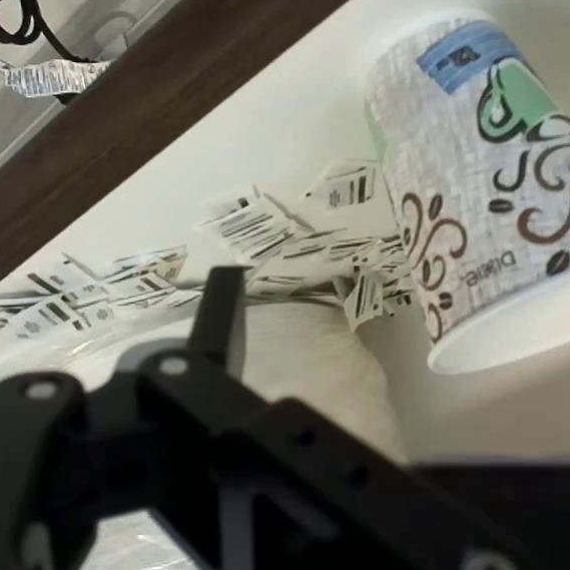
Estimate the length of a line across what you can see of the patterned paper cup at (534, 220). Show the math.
Real span ≈ 11.5 cm
Edge pixels: (484, 20), (565, 342)
Span in pixels = √((565 - 484)² + (342 - 20)²) = 332 px
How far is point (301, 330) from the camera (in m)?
0.43
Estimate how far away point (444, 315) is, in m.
0.21
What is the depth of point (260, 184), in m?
0.34
